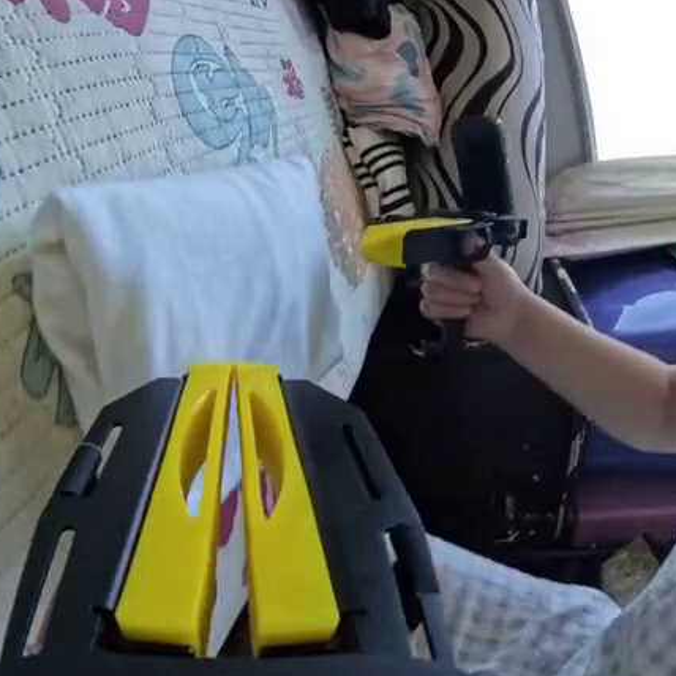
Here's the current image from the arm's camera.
In this picture, how far from the camera is the white t-shirt at (182,277)? Give it in inches. Number only.
7.3
If you measured straight from the point at (67,329) to the white t-shirt at (182,277) with a ruler, what would you get? Give it in inches. Number only.
2.2
Let me know the depth of the point at (49,465). Give it in inches. Number only.
6.4
Can you tell how far the point at (353,567) is from the camera? Give it in inches. Number only.
2.7
depth check: the point at (269,125) vs the point at (67,329), which is farther
point at (269,125)
Distance, the point at (528,142) to the point at (569,624)? Give it in inches. Number only.
31.1
How far does the point at (269,125) sit from the point at (40,123)? Give it in inches. Number only.
10.6
